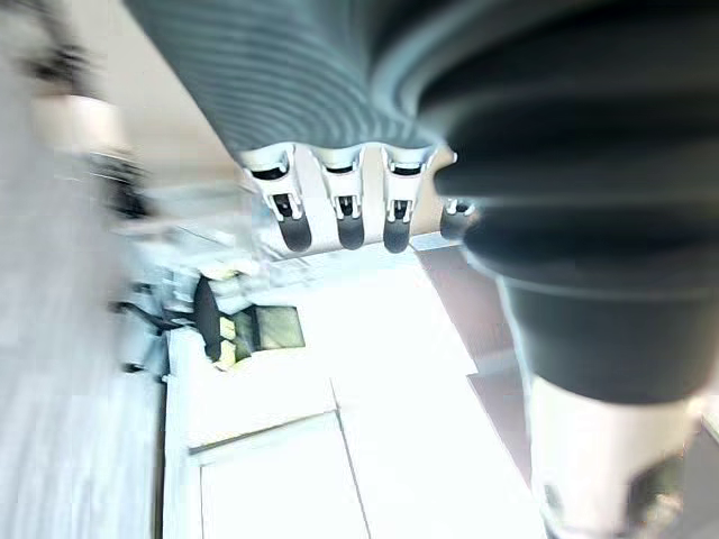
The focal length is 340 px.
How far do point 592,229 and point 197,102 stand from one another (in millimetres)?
95

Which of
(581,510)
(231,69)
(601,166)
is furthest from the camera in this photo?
(581,510)

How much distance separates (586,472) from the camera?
100 millimetres

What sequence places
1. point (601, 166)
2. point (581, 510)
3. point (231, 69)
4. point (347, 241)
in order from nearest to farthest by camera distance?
point (601, 166)
point (231, 69)
point (581, 510)
point (347, 241)

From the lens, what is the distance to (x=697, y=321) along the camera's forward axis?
7.1cm

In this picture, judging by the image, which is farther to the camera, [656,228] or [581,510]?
[581,510]

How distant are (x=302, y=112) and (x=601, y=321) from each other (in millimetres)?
87

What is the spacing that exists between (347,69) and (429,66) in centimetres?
2.4

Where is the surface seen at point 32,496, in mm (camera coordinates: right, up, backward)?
(-1057, -680, -1042)

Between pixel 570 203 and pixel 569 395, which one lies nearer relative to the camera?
pixel 570 203

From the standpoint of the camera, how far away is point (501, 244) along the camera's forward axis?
77mm

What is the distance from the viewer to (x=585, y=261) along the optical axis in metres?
0.067

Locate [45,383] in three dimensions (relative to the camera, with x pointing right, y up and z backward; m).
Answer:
(-1.129, -0.361, -1.180)

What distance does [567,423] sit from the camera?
9.5 centimetres

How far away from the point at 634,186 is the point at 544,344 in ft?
0.150

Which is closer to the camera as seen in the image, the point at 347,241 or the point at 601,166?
the point at 601,166

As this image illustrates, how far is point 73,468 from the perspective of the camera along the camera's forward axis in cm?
126.1

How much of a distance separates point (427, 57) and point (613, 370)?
80 mm

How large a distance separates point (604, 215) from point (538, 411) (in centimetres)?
6.7

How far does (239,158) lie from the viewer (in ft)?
0.333

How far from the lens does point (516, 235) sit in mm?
74

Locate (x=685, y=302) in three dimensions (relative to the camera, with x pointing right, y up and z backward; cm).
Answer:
(6.4, -0.5, -6.8)

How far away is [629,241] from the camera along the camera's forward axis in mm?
64
